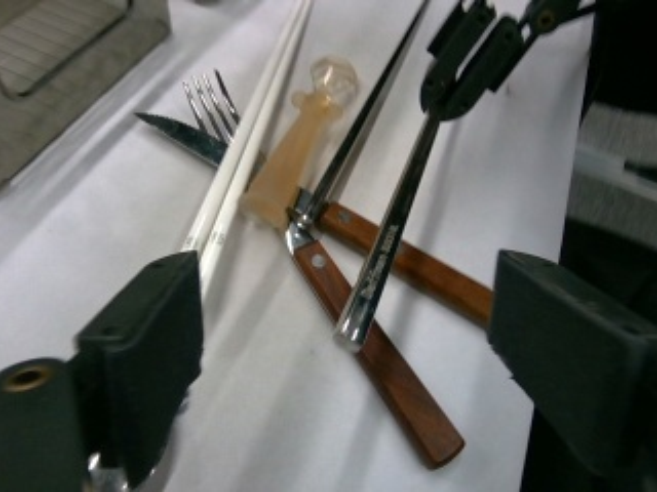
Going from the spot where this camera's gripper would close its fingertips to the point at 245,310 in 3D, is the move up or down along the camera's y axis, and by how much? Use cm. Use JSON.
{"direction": "down", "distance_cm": 1.9}

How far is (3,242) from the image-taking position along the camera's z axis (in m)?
0.181

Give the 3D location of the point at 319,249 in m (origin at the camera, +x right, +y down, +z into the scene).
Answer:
(-0.004, 0.001, 0.190)

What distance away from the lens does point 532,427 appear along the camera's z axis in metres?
0.181

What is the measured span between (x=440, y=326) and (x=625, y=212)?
1.149 metres

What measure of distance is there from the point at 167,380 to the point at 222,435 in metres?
0.090

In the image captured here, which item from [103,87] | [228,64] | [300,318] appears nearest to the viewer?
[300,318]

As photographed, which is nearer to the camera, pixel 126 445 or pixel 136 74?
pixel 126 445

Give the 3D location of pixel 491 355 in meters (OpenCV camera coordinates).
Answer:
(0.067, 0.045, 0.186)

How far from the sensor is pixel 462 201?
0.228 meters

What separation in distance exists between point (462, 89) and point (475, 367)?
11.0cm

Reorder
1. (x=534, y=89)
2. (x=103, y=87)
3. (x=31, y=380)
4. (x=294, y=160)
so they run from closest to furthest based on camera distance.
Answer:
(x=31, y=380), (x=294, y=160), (x=103, y=87), (x=534, y=89)

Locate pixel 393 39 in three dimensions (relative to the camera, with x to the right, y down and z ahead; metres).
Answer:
(0.042, -0.134, 0.291)

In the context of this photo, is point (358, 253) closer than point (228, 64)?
Yes

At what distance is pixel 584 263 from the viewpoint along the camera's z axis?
0.297m

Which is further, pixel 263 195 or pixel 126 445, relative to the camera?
pixel 263 195

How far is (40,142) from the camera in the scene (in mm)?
200

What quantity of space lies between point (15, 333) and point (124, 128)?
11.1 cm

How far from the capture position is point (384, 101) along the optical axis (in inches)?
10.20

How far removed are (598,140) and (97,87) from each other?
1.337m

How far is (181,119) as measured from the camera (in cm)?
23.0

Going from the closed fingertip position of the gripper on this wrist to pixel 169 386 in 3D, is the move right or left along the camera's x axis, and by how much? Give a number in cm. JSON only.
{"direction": "left", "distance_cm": 3.4}

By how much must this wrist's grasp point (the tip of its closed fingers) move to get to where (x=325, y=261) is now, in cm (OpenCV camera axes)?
(-0.7, -0.1, 7.3)

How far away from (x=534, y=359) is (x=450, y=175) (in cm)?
16.1

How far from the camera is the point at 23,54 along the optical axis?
173mm

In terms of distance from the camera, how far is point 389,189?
0.739 ft

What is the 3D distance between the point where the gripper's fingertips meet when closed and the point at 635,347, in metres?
0.062
